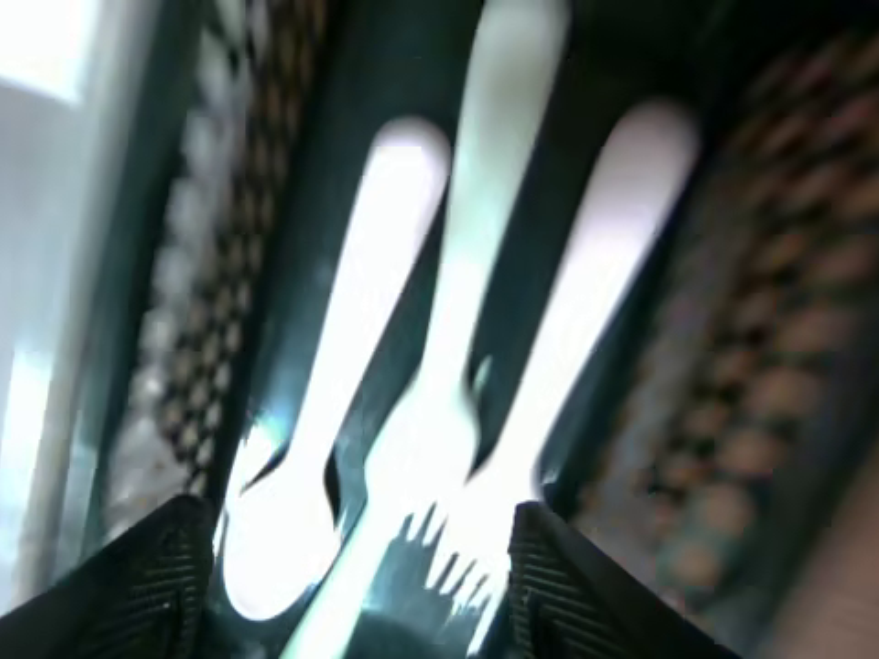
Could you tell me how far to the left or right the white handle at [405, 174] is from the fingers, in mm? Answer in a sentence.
To be in line with the white handle at [405, 174], the fingertips should slide 12 mm to the right.
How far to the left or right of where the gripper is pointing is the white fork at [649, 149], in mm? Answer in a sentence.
The lateral shift required before the jaws line up with the white fork at [649, 149] is 76 mm to the right.
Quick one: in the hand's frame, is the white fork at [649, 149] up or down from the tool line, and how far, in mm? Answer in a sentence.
For the arm to point straight at the white fork at [649, 149], its up/down shift in the end effector's frame is 49 mm up.
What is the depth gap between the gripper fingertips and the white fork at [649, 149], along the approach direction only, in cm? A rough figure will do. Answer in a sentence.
Counting only the direction the gripper points, the white fork at [649, 149] is ahead of the jaw tips by 9 cm.
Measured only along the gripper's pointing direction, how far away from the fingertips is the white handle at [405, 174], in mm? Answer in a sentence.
Only counting the approach direction, the white handle at [405, 174] is forward of the fingertip plane by 89 mm.
